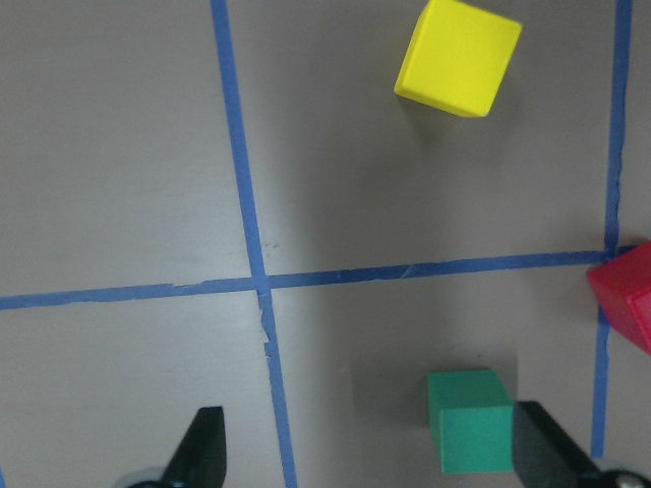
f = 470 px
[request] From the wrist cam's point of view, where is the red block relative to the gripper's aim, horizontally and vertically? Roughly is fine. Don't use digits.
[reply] Seventeen centimetres to the right / two centimetres up
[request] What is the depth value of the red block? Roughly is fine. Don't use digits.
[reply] Thirty centimetres
